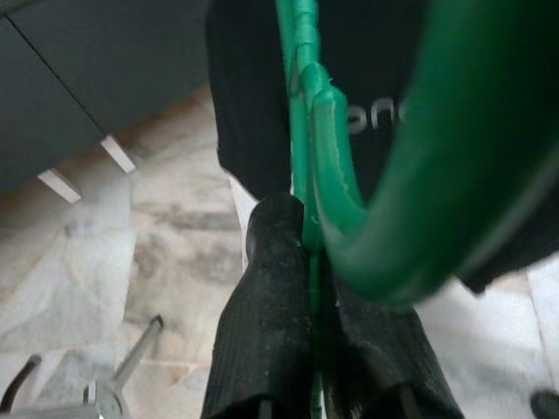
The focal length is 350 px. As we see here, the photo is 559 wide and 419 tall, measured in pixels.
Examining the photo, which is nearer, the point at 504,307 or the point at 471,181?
the point at 471,181

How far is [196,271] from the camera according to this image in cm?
88.0

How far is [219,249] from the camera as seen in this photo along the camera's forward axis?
0.903 metres

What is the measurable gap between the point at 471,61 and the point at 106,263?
102.8 cm

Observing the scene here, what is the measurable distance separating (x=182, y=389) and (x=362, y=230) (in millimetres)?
801

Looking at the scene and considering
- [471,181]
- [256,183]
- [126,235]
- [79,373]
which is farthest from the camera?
[126,235]

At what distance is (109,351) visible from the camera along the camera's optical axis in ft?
2.676

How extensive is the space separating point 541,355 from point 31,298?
1179 millimetres

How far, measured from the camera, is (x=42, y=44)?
0.677m

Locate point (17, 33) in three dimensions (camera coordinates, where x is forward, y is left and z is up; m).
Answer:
(0.644, 0.483, 0.330)

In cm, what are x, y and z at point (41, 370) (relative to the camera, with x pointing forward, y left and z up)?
(82.0, 55.8, -37.3)

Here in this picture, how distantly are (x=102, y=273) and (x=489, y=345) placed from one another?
913 millimetres

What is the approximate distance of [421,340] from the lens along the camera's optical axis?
0.216 ft

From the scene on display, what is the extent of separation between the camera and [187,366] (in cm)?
76.6

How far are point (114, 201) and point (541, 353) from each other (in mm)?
1096

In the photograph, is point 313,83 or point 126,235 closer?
point 313,83

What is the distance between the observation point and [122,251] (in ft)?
3.107

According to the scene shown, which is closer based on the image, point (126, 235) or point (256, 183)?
point (256, 183)

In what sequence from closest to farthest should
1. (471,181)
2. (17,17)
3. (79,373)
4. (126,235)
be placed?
(471,181) < (17,17) < (79,373) < (126,235)

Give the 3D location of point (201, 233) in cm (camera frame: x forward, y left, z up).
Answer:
(93.6, 20.7, -5.8)

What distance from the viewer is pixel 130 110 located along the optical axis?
864 millimetres

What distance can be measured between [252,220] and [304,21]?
0.065m

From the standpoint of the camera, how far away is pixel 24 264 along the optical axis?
98.3 cm
